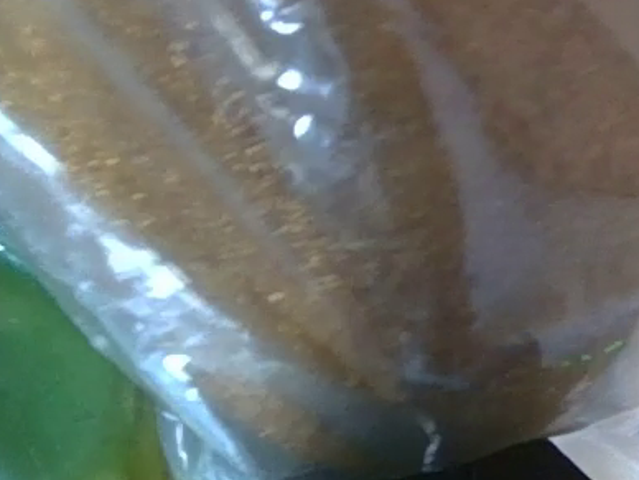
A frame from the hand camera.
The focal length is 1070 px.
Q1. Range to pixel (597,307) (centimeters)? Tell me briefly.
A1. That's 9.6 cm.

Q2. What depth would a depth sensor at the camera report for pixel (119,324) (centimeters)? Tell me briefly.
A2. Roughly 10.1 cm.

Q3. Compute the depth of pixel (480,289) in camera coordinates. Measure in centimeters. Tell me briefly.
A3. Around 9.4 cm.

